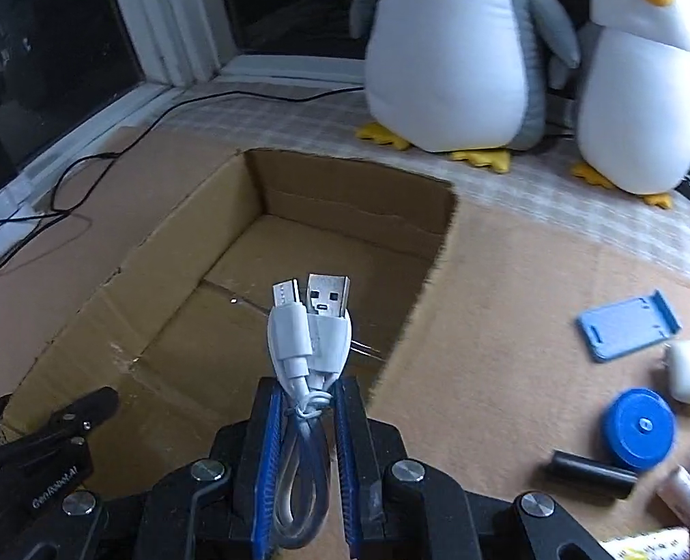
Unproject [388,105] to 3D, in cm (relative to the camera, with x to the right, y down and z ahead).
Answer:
(4.2, -15.9, 36.1)

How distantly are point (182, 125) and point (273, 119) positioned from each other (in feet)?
0.414

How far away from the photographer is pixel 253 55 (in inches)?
22.23

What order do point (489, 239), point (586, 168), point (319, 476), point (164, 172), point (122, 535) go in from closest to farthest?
point (122, 535), point (319, 476), point (489, 239), point (586, 168), point (164, 172)

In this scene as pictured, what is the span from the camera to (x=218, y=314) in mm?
271

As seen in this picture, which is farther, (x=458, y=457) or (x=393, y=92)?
(x=393, y=92)

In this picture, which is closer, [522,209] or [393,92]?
[522,209]

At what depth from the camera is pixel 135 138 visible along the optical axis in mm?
476

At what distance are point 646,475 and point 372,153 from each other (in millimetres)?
344

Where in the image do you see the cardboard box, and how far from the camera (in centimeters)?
[360, 199], 28.1 centimeters

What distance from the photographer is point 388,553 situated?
6.6 cm

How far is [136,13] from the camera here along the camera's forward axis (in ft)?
1.541

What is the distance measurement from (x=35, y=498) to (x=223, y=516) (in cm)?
12.0

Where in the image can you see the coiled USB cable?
(308,352)

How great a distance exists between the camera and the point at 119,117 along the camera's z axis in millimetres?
515

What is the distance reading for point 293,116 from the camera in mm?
459

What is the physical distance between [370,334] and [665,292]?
8.85 inches

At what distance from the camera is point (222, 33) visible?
1.774 feet

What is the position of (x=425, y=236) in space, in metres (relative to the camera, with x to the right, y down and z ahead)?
(0.053, -0.029, 0.273)
